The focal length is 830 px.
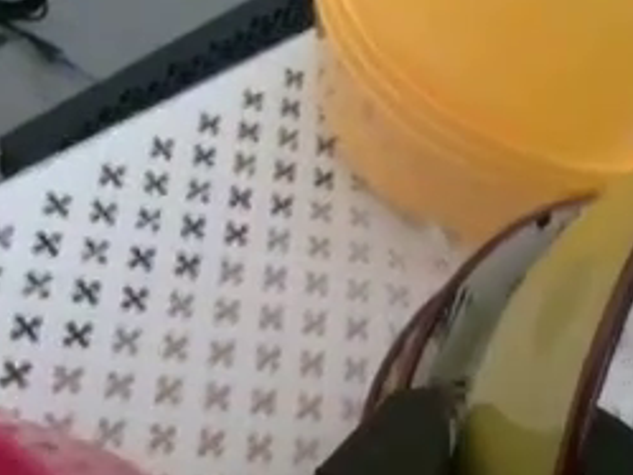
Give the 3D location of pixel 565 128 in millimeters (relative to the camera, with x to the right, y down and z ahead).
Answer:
(58, -26, 188)

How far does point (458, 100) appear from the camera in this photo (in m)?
0.192

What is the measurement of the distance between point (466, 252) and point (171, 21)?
1333mm

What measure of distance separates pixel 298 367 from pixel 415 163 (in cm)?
5.9

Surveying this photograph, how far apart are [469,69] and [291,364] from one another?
8.3cm

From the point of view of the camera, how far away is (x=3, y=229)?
206 mm

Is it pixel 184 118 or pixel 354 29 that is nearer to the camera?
pixel 354 29

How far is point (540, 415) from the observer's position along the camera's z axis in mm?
77

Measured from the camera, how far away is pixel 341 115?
223mm

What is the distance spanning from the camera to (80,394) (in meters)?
0.190

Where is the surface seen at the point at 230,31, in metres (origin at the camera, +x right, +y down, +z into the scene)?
(-0.094, -0.231, 0.943)

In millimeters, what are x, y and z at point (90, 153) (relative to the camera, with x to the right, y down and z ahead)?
(-59, -22, 223)

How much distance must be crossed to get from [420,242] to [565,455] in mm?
159

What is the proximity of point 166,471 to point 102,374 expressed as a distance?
2.7 centimetres

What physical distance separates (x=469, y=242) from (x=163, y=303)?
0.281 feet

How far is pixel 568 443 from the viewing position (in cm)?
7.3

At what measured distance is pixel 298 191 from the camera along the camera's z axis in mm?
231

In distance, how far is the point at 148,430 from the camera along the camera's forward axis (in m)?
0.189

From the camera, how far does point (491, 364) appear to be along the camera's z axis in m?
0.091

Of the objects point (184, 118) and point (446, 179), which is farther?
point (184, 118)
